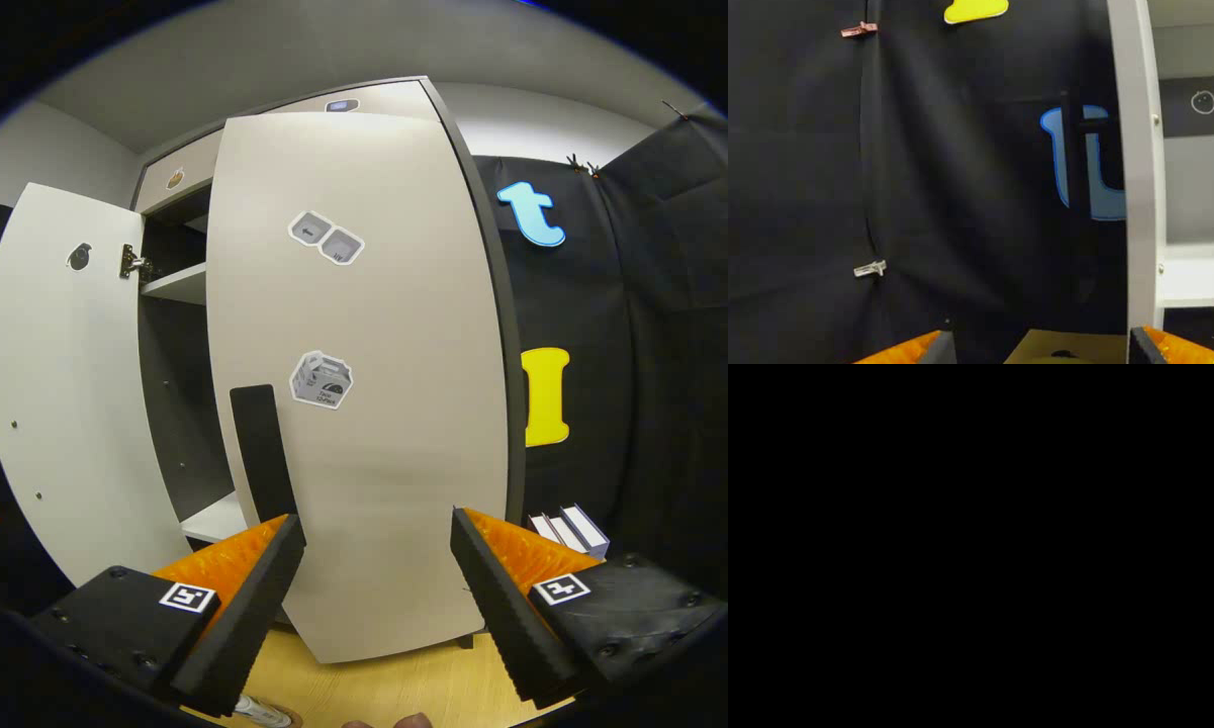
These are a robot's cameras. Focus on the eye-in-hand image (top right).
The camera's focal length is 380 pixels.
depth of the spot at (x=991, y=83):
95.3 centimeters
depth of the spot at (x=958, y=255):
100.4 centimeters
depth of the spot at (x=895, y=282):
99.7 centimeters
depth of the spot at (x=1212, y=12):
47.5 centimeters
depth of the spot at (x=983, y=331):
99.9 centimeters
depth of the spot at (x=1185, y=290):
41.4 centimeters
